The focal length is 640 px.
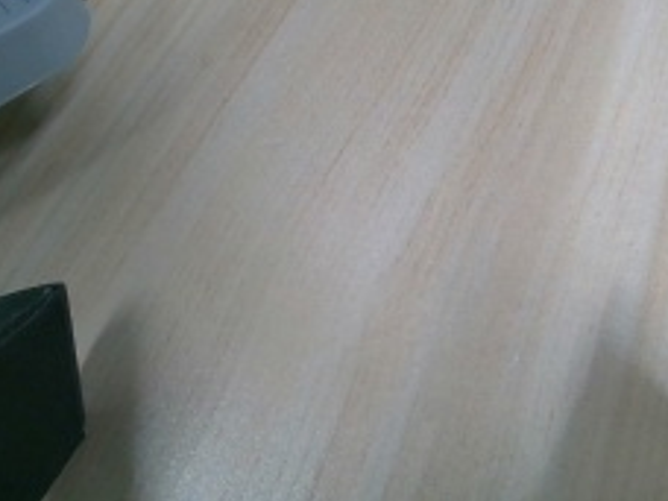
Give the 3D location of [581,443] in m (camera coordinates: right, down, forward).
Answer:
(0.037, 0.029, 0.096)

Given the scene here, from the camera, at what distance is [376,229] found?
0.370 feet

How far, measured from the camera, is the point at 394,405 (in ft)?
0.321

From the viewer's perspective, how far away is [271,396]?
9.8cm

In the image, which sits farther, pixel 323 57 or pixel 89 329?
pixel 323 57

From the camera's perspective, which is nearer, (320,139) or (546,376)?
(546,376)

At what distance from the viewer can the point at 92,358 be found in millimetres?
100

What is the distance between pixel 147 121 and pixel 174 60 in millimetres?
17

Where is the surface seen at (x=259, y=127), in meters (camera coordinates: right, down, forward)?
(-0.014, -0.024, 0.123)

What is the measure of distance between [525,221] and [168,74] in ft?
0.249

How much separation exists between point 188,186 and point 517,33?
0.078 meters

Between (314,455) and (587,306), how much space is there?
0.052m

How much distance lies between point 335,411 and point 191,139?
5.9 cm

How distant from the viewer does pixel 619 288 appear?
109mm

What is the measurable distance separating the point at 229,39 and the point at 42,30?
1.96 inches

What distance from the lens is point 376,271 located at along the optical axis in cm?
10.9

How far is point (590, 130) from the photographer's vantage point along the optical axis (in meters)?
0.126

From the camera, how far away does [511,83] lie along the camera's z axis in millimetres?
131

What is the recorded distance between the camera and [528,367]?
10.1 centimetres

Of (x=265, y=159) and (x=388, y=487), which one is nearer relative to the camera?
(x=388, y=487)

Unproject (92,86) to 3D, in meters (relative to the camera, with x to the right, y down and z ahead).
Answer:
(-0.048, -0.033, 0.127)
